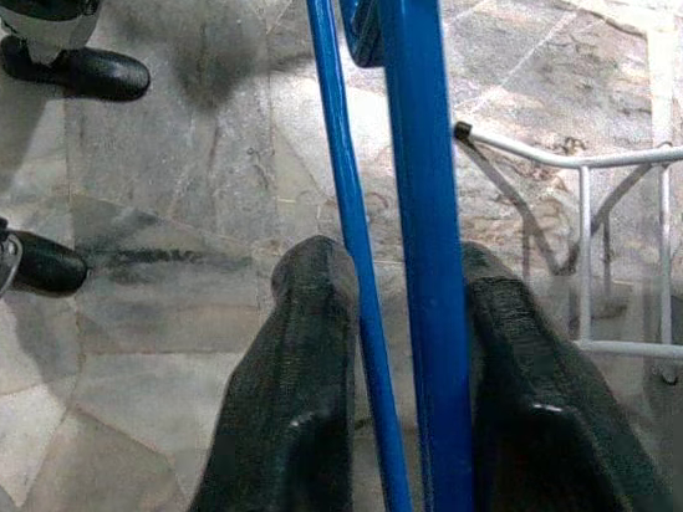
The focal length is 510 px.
**Question:** Range to the point at x=93, y=280?
A. 13.6 cm
B. 69.8 cm
C. 23.5 cm
D. 40.5 cm
**Answer:** B. 69.8 cm

**Question:** Which has more distance from the camera: the point at x=490, y=228 or the point at x=10, y=416?
A. the point at x=10, y=416
B. the point at x=490, y=228
**Answer:** B. the point at x=490, y=228

**Question:** How far from the camera would you say the point at x=59, y=169 is?
A. 33.7 cm
B. 68.6 cm
**Answer:** B. 68.6 cm

**Question:** Can you estimate how far the point at x=159, y=327 is from the point at x=93, y=280?
A. 21.7 cm
B. 11.0 cm
**Answer:** B. 11.0 cm

**Question:** In three-dimensional space, how far apart are the point at x=36, y=109 and the point at x=143, y=49?
A. 16.6 cm
B. 11.1 cm
**Answer:** A. 16.6 cm

**Question:** Work out how far the point at x=36, y=109 is from the camera's viewpoint.
A. 34.3 cm
B. 48.2 cm
C. 67.8 cm
**Answer:** C. 67.8 cm

